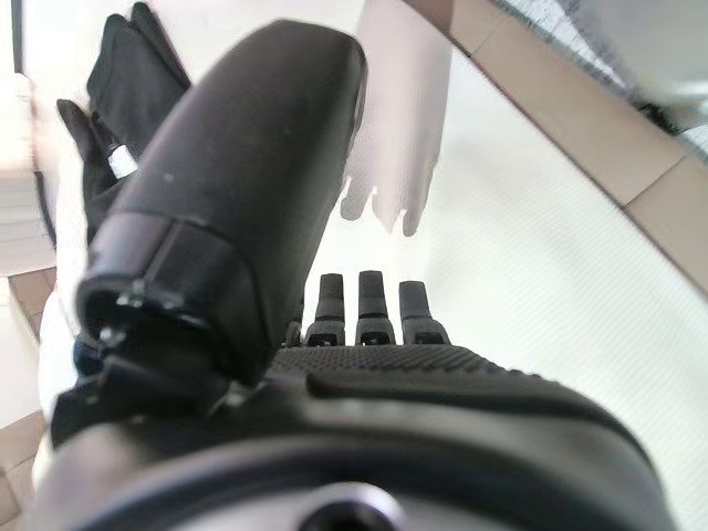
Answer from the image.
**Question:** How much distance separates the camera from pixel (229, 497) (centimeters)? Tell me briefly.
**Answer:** Looks like 4.6 cm.

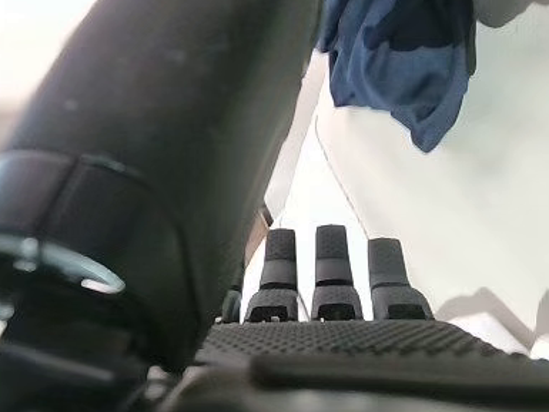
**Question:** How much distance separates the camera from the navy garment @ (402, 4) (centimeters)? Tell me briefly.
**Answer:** Looks like 33.5 cm.

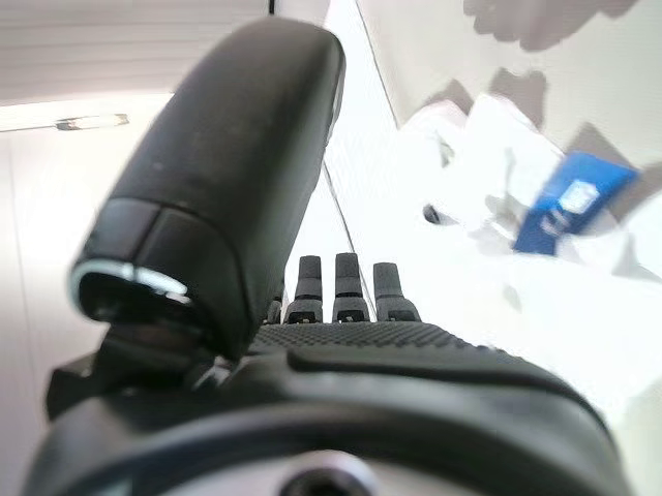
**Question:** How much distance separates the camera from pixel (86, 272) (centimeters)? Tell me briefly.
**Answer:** Looks like 5.3 cm.

